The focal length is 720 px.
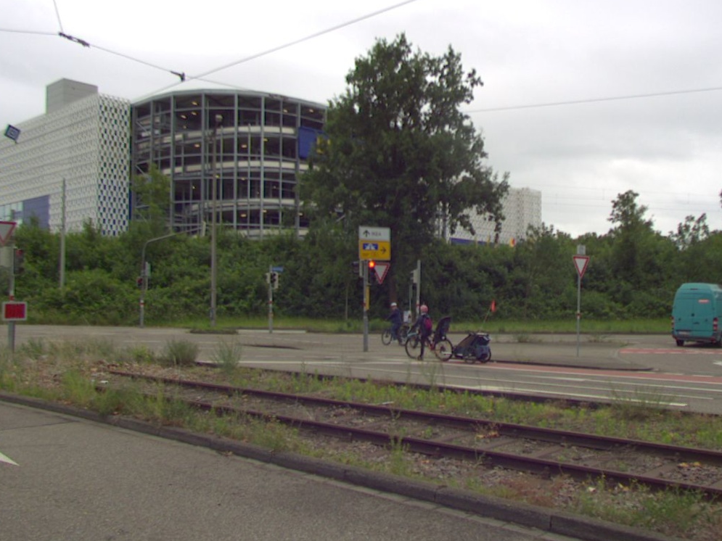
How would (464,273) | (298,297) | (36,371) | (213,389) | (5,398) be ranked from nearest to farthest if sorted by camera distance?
(5,398) < (213,389) < (36,371) < (298,297) < (464,273)

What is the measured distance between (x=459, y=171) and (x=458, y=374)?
3565cm

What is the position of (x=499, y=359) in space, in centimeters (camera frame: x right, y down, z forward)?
(451, 279, 2308)

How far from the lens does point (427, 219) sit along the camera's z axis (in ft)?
189

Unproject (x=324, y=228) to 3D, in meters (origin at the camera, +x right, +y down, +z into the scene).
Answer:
(-2.50, -2.97, 52.01)

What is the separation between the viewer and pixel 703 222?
5614 cm

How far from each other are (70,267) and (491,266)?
3369 centimetres

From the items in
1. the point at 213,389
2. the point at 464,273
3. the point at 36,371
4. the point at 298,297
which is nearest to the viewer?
the point at 213,389

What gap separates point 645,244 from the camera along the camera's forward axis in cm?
6388

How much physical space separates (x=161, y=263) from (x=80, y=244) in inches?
255

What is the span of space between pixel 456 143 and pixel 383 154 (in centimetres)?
1055

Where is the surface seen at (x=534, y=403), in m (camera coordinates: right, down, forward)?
(2.64, 1.97, 10.80)

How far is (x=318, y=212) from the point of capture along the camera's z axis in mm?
62579

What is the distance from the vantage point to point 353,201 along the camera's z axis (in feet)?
192

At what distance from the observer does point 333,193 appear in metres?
52.5

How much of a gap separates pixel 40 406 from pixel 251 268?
1956 inches

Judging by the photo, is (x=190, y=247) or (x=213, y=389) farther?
(x=190, y=247)

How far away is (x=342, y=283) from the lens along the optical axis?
2080 inches

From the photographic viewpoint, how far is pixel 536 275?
6280 centimetres

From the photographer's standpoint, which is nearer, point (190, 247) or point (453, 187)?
point (453, 187)

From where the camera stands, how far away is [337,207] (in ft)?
173

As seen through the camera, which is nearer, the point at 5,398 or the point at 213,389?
the point at 5,398

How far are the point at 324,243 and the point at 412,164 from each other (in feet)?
27.3
